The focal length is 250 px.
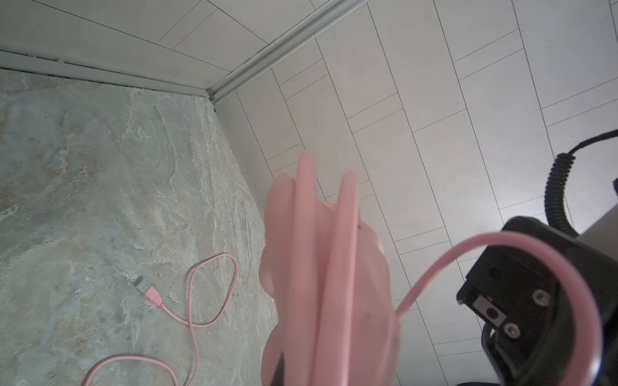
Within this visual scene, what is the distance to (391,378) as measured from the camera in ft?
0.212

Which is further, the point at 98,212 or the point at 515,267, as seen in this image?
the point at 98,212

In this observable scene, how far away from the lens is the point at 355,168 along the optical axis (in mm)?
680

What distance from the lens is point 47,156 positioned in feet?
1.018

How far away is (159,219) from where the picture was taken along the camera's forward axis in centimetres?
41.9

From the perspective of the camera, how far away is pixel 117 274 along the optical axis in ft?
1.095

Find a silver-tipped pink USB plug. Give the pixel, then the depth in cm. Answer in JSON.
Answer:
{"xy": [146, 290], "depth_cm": 35.6}

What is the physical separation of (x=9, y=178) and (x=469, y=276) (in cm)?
45.3

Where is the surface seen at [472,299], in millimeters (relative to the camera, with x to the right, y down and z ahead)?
(102, 62, 159)

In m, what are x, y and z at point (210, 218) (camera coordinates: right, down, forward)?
(-0.207, 0.051, 0.526)

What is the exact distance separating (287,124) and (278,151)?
0.247ft

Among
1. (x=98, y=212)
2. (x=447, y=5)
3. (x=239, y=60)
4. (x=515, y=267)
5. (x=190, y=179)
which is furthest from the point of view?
(x=239, y=60)

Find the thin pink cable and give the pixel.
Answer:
[500,238]

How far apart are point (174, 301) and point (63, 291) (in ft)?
0.476

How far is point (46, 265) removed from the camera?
274 mm

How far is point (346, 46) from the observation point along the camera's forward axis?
61.8cm

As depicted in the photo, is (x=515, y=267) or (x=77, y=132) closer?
(x=515, y=267)

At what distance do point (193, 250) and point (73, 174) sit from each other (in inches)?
8.13

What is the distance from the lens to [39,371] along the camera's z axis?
0.787ft
